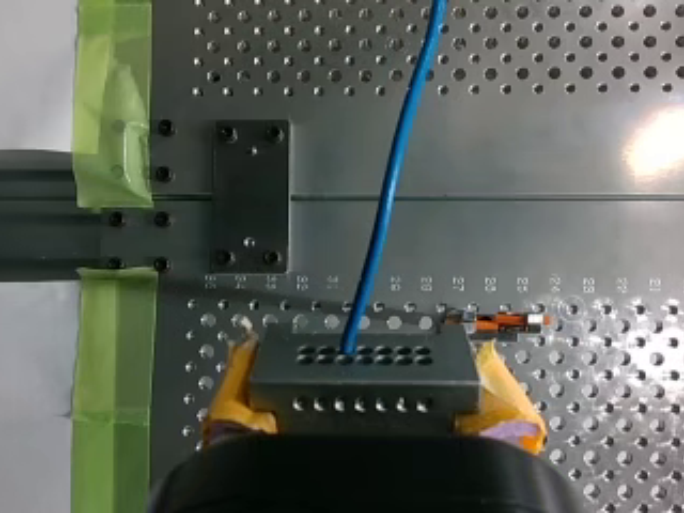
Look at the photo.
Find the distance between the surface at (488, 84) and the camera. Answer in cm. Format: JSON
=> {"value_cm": 41.5}
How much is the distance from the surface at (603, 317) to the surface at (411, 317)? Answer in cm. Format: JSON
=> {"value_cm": 11.9}
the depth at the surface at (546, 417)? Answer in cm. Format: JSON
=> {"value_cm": 39.3}
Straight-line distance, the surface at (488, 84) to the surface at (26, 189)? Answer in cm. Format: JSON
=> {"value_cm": 31.4}
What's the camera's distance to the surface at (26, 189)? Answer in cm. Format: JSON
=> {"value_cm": 44.2}
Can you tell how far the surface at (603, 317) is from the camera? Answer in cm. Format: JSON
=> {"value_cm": 39.6}
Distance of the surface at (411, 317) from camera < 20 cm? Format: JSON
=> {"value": false}
